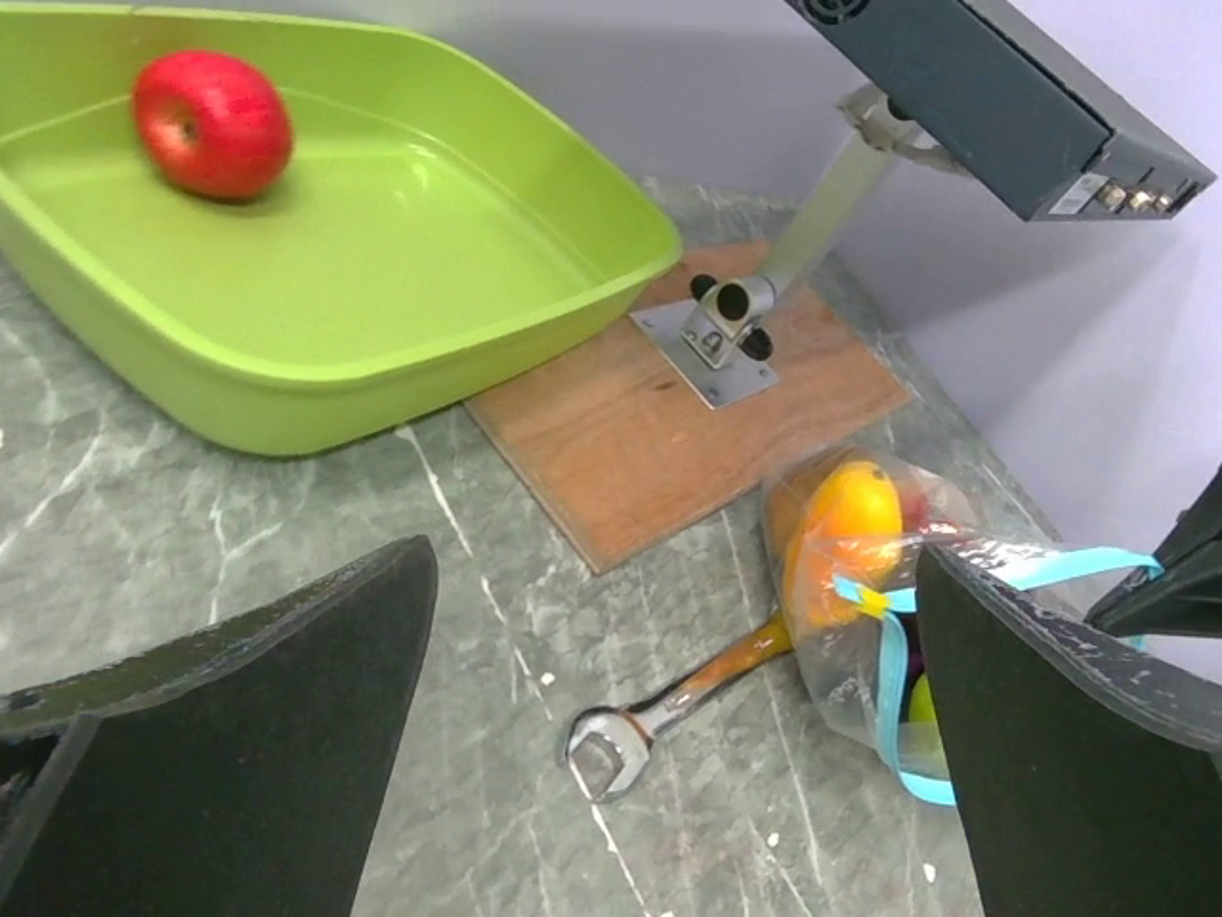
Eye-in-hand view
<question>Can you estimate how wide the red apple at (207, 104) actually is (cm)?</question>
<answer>7.6 cm.</answer>
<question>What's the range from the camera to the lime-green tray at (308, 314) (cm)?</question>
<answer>46.6 cm.</answer>
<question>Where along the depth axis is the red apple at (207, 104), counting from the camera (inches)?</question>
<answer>17.3 in.</answer>
